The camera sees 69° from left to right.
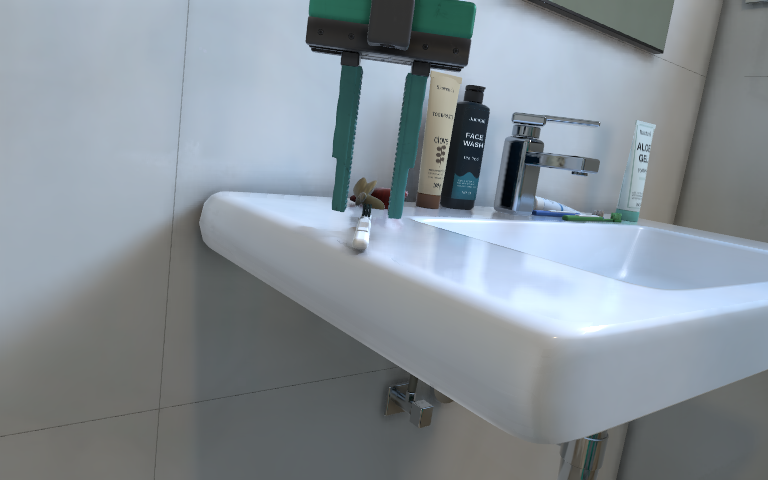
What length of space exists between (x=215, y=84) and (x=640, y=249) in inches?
28.88

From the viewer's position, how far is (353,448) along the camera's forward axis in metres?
0.878

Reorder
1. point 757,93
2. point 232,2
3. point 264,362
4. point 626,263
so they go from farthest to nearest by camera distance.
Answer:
point 757,93 → point 626,263 → point 264,362 → point 232,2

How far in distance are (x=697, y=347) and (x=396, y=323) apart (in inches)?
7.94

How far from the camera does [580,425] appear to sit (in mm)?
300

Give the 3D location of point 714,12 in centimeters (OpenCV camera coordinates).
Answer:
(74.5, -51.3, 126.1)

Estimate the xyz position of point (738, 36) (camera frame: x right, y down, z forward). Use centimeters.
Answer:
(79.1, -45.4, 124.8)

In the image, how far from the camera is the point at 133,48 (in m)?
0.572

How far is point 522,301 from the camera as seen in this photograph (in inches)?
12.83

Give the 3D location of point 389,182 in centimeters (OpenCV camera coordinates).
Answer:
(0.8, -8.3, 80.8)

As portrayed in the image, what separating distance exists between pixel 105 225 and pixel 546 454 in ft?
3.403

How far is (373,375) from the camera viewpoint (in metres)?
0.870

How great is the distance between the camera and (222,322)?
0.697 metres

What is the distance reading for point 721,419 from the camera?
127.2 cm

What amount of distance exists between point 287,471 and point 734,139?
1.169m

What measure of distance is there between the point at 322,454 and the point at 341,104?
0.583 m

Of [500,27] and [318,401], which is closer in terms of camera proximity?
[318,401]

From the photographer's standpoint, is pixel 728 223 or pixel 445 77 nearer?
pixel 445 77

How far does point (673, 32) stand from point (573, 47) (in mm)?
344

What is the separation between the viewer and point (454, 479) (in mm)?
1052

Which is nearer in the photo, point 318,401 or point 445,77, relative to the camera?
point 445,77

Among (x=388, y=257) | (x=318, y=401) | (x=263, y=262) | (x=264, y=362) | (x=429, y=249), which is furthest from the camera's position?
(x=318, y=401)

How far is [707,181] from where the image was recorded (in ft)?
4.258
